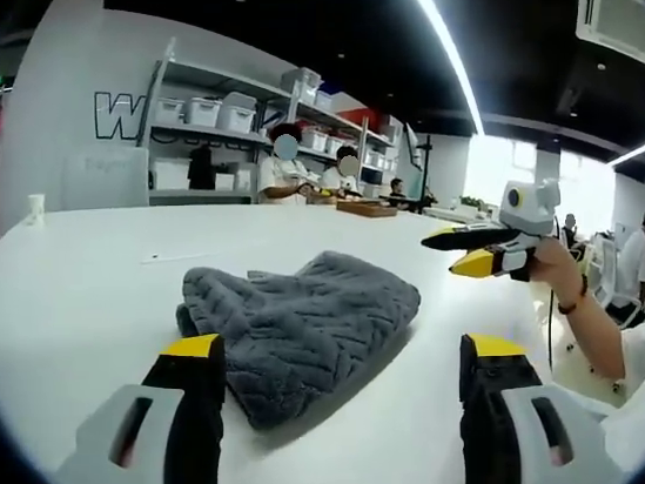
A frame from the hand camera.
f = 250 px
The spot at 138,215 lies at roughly 63.9 cm from the camera.
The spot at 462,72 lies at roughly 206.0 cm from the camera.
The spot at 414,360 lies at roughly 22.7 cm from the camera.
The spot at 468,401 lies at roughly 6.4 cm from the camera.
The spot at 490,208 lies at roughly 303.7 cm from the camera.
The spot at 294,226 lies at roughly 80.5 cm from the camera.
